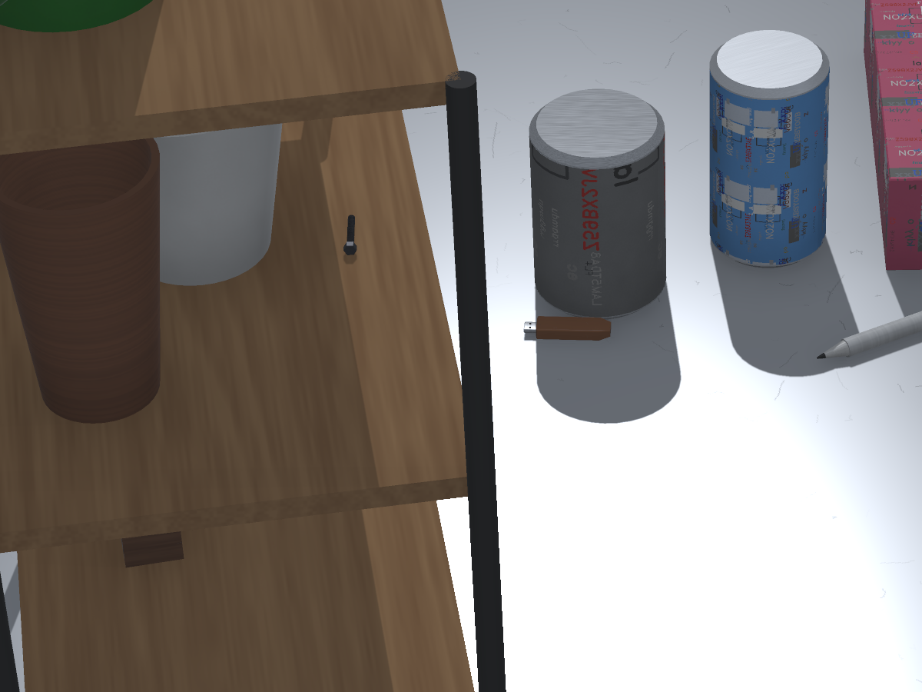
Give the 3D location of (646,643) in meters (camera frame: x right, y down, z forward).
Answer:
(0.092, 0.148, 1.792)

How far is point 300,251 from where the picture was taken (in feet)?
4.764

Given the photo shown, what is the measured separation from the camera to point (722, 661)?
70.05 inches

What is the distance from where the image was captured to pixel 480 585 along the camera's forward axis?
136.5 cm

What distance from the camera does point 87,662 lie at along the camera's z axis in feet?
5.004

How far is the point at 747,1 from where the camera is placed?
2251 mm

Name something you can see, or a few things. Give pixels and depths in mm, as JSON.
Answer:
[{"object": "bolt", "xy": [350, 243], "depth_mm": 1447}, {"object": "plug", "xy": [569, 328], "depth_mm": 1984}]

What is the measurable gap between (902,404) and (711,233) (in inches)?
6.95

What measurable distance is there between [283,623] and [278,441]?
199 mm

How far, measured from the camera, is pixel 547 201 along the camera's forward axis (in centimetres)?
196.2

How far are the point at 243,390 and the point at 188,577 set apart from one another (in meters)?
0.203

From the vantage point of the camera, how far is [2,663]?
1355 millimetres

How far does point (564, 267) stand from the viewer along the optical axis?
6.499ft

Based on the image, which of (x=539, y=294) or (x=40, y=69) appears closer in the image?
(x=40, y=69)

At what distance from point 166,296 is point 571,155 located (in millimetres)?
540

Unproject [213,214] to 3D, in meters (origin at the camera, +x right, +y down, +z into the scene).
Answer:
(-0.097, -0.051, 1.411)

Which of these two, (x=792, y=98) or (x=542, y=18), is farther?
(x=542, y=18)

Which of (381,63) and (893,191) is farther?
(893,191)
